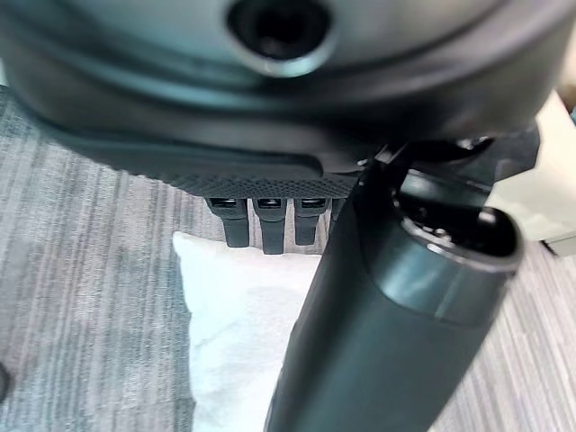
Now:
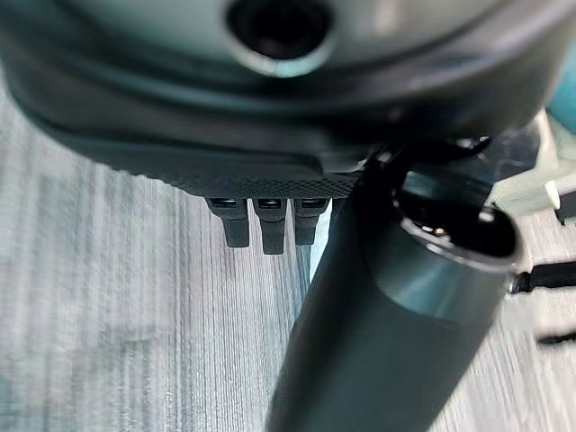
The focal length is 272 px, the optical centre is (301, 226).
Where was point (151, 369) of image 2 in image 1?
[196, 421]
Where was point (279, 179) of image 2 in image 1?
on the gripper
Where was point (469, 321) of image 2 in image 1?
on the gripper
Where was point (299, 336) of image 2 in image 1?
on the gripper
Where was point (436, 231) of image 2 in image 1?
on the gripper
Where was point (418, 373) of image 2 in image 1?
on the gripper
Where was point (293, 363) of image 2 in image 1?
on the gripper
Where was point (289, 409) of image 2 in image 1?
on the gripper
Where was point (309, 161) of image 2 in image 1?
on the gripper
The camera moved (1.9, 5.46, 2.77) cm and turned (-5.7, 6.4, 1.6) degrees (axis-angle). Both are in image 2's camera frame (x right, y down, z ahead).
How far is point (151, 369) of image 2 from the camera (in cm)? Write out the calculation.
Match in image 1: (196, 421)
Lens distortion: small
With the camera's turn undone = (196, 421) rotated by (5.7, -6.4, -1.6) degrees = (173, 394)
Parallax in y = 394 - 369 = 25 px
Pixels from centre = 394 - 226 = 168 px
Depth = (focal length × move down - pixels from centre × move ahead) / parallax = (272 × 5.46 - 168 × 2.77) / 25 = (1485.12 - 465.36) / 25 = 1019.76 / 25 = 40.8 cm
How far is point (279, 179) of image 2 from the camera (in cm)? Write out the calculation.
Match in image 1: it moves with the camera, so can't triangulate
Depth by eye ≈ 7.6 cm
